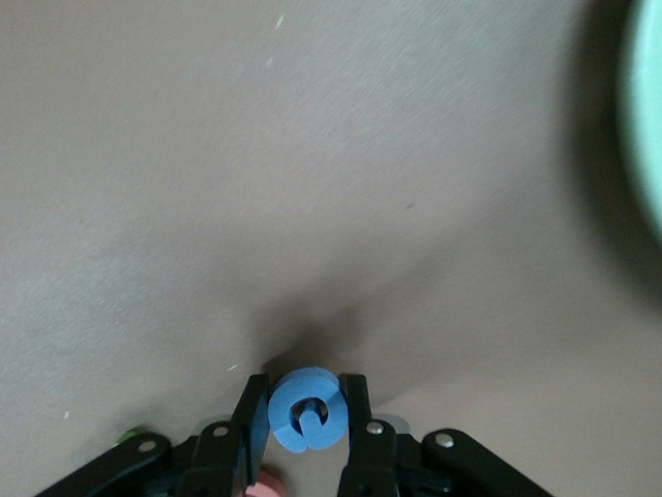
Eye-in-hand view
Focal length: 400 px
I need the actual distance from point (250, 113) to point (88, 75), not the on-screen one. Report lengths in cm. About 5.9 centimeters.
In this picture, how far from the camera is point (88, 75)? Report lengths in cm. The depth is 14.1 centimeters.
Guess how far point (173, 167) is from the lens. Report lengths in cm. Point (173, 167) sits about 14.7 centimeters away.
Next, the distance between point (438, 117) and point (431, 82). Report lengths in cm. Somewhere around 1.3 centimeters.
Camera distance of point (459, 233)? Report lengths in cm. Depth: 15.4 centimeters.
